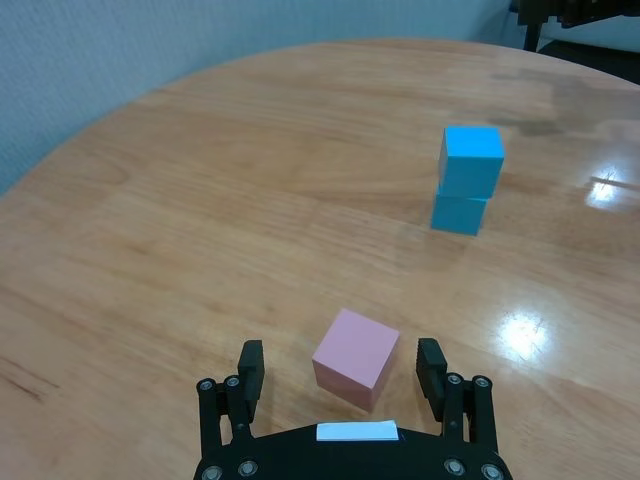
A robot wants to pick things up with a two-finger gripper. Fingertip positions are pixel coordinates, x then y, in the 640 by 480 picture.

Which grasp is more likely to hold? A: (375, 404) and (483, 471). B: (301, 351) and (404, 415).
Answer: B

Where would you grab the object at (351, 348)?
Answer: [[310, 345], [407, 392]]

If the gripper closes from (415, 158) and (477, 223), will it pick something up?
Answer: Yes

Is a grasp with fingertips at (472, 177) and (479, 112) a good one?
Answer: No

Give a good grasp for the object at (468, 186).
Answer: [[419, 180], [509, 186]]

